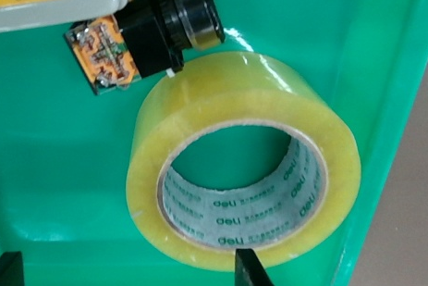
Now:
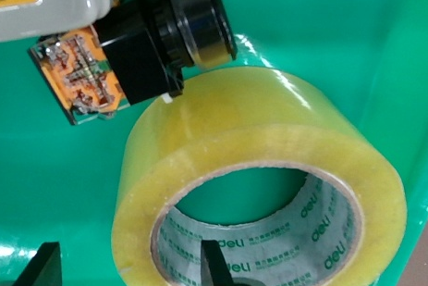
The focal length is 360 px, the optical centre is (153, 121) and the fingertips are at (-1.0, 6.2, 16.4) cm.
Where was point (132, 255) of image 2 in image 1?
[142, 200]
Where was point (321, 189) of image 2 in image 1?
[299, 154]
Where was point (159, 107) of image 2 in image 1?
[164, 83]
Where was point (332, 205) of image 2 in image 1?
[306, 165]
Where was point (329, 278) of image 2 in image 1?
[303, 223]
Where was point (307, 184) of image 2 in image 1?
[289, 153]
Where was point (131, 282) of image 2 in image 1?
[141, 226]
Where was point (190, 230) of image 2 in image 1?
[191, 192]
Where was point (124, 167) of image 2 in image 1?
[137, 133]
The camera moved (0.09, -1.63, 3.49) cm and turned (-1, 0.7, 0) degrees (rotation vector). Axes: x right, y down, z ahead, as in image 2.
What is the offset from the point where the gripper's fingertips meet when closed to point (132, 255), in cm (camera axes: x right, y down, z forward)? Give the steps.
Match in image 1: (142, 200)
Lens distortion: small
Corrected for the turn = (142, 200) rotated by (1, -0.7, 0) degrees = (138, 193)
Parallax in y = 193 - 255 = -62 px
Pixels from centre = 193 - 121 = 72 px
Depth = (focal length * move down - pixels from centre * move ahead) / parallax = (360 * (-1.63) - 72 * 3.49) / (-62) = (-586.8 - 251.28) / (-62) = -838.08 / (-62) = 13.5 cm
Right of the camera = (x - centre x) * depth / focal length = (132 - 153) * 13.5 / 360 = -0.8 cm
Down from the camera = (y - centre y) * depth / focal length = (255 - 121) * 13.5 / 360 = 5.0 cm
Offset = (right, down, depth) - fingertips = (-0.8, 5.0, 13.5) - (-1.0, 6.2, 16.4) = (0.2, -1.2, -2.9) cm
If I closed now, would that point be between the fingertips? maybe
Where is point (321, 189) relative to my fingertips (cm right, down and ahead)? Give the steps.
Match in image 1: (299, 154)
Lens distortion: small
Corrected for the turn = (299, 154) rotated by (1, -0.7, 0) degrees = (294, 148)
Parallax in y = 148 - 189 = -41 px
Pixels from centre = 148 - 121 = 27 px
Depth = (focal length * move down - pixels from centre * move ahead) / parallax = (360 * (-1.63) - 27 * 3.49) / (-41) = (-586.8 - 94.23) / (-41) = -681.03 / (-41) = 16.6 cm
Right of the camera = (x - centre x) * depth / focal length = (321 - 153) * 16.6 / 360 = 7.7 cm
Down from the camera = (y - centre y) * depth / focal length = (189 - 121) * 16.6 / 360 = 3.1 cm
Offset = (right, down, depth) - fingertips = (7.7, 3.1, 16.6) - (-1.0, 6.2, 16.4) = (8.7, -3.1, 0.2) cm
If I closed now, would that point be between the fingertips? no
